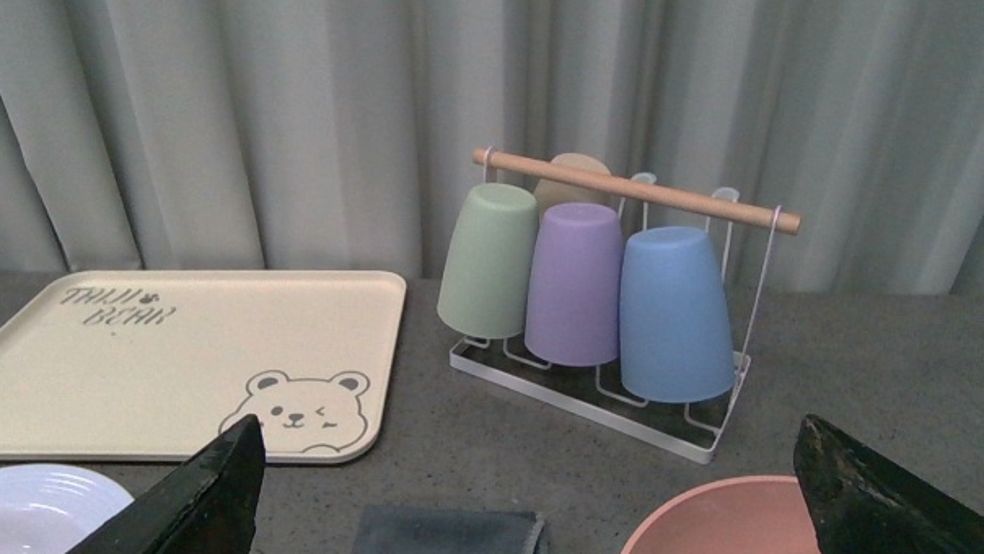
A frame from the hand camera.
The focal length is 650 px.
Query: Suppose the camera sits at the origin with axes x right, y down, z forward. Where, in m, is the purple cup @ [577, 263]?
Result: (0.080, -0.016, 0.454)
